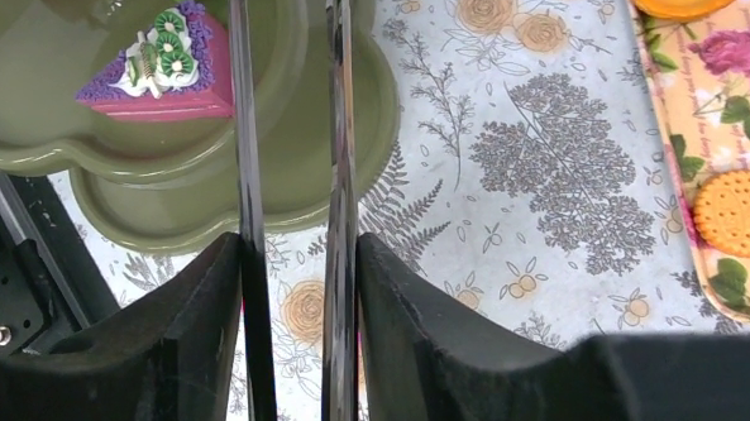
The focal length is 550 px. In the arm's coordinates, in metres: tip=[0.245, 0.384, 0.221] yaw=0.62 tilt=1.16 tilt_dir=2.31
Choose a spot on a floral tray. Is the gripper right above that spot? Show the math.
Floral tray: pixel (740, 89)
Spot straight below the gripper: (391, 290)
Gap right in the picture: about 0.212 m
Gap up in the picture: about 0.111 m
Picture right, in the arm's axes = (cos(yaw), sin(yaw)) = (cos(0.62), sin(0.62)) = (0.814, 0.581)
Picture up, in the arm's axes = (-sin(yaw), cos(yaw)) = (-0.581, 0.814)
Move = gap right * picture right + gap up * picture up = 0.212 * (0.814, 0.581) + 0.111 * (-0.581, 0.814) = (0.108, 0.214) m
Goal = tip + move = (0.245, 0.384) + (0.108, 0.214) = (0.353, 0.598) m
Length of the move = sqrt(0.108^2 + 0.214^2) = 0.240 m
Lined up (within 0.02 m)? 0.240 >= 0.02, so no
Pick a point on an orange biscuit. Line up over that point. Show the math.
Orange biscuit: pixel (744, 205)
Spot straight below the gripper: (391, 290)
Gap right in the picture: about 0.197 m
Gap up in the picture: about 0.040 m
Picture right, in the arm's axes = (cos(yaw), sin(yaw)) = (cos(0.62), sin(0.62)) = (0.814, 0.581)
Picture up, in the arm's axes = (-sin(yaw), cos(yaw)) = (-0.581, 0.814)
Move = gap right * picture right + gap up * picture up = 0.197 * (0.814, 0.581) + 0.040 * (-0.581, 0.814) = (0.137, 0.147) m
Goal = tip + move = (0.245, 0.384) + (0.137, 0.147) = (0.382, 0.531) m
Length of the move = sqrt(0.137^2 + 0.147^2) = 0.201 m
Lined up before moving (within 0.02 m)? 0.201 >= 0.02, so no
